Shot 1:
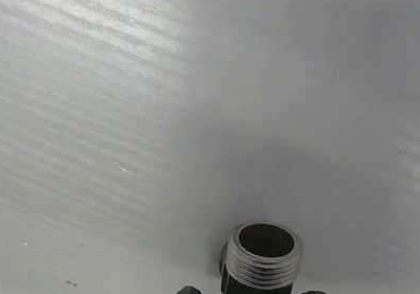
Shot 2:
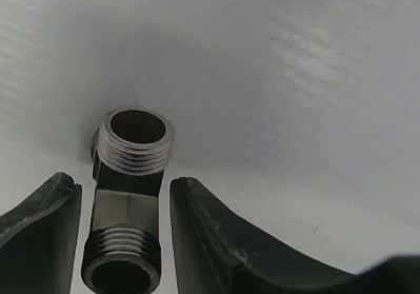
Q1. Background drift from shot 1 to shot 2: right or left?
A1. Left.

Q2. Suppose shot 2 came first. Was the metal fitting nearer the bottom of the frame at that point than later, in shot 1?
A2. No.

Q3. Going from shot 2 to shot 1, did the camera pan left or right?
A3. Left.

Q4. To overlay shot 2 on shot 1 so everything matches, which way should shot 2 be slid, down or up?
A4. Down.

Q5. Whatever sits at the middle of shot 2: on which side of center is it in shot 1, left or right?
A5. Right.

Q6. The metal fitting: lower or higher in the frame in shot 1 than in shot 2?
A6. Lower.

